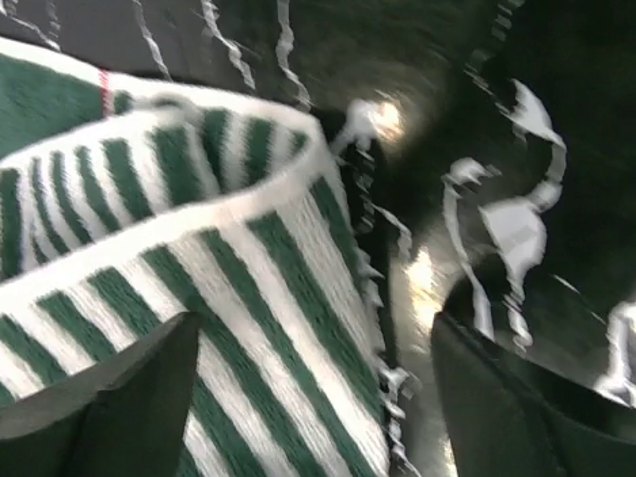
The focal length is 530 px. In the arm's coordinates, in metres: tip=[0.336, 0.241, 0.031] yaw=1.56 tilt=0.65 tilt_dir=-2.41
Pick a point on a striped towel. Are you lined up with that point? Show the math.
Striped towel: at (120, 264)
Spot straight below the gripper: (313, 327)
Offset right in the picture ≈ -0.043 m
Offset up in the picture ≈ 0.022 m
Picture right, in the arm's axes = (cos(yaw), sin(yaw)) = (cos(1.56), sin(1.56)) = (0.011, 1.000)
Picture up, in the arm's axes = (-sin(yaw), cos(yaw)) = (-1.000, 0.011)
Move = offset right * picture right + offset up * picture up = -0.043 * (0.011, 1.000) + 0.022 * (-1.000, 0.011) = (-0.022, -0.043) m
Target = tip + move = (0.336, 0.241) + (-0.022, -0.043) = (0.314, 0.198) m
Distance to move = sqrt((-0.022)^2 + (-0.043)^2) = 0.048 m
Lined up (within 0.02 m)? 0.048 >= 0.02, so no
